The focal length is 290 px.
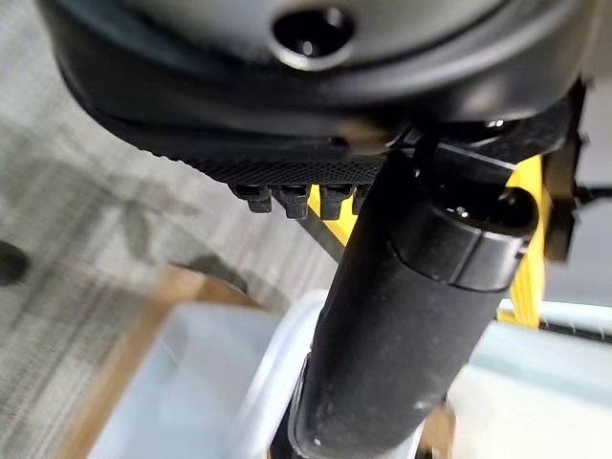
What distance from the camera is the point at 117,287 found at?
1.904ft

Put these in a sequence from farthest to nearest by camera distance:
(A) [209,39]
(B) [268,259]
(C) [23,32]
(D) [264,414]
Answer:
(B) [268,259] > (C) [23,32] > (D) [264,414] > (A) [209,39]

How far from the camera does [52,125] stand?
48.7 cm

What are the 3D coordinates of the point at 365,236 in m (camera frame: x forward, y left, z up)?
(0.078, -0.012, 0.002)

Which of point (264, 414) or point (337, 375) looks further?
point (264, 414)

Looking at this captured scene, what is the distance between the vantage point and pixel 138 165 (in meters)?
0.584

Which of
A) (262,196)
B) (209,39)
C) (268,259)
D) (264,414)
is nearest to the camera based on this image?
(209,39)

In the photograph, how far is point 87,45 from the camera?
0.046 meters

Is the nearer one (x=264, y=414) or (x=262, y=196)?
(x=262, y=196)

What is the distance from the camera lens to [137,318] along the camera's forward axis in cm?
55.2

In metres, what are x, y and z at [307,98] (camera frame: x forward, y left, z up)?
(0.051, 0.002, 0.025)

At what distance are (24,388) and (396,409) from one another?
2.283 feet

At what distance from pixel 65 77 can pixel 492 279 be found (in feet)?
0.322

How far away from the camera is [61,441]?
0.535 meters

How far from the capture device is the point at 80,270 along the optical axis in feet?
1.756

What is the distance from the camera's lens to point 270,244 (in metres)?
0.855

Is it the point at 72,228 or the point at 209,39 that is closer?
the point at 209,39

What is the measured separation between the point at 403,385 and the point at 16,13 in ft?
2.409

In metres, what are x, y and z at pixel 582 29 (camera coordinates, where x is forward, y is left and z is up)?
(0.041, -0.039, 0.031)

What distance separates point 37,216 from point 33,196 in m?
0.034

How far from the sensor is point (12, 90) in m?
0.447

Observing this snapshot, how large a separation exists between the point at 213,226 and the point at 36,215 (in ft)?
1.033

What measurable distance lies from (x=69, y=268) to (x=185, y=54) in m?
0.646
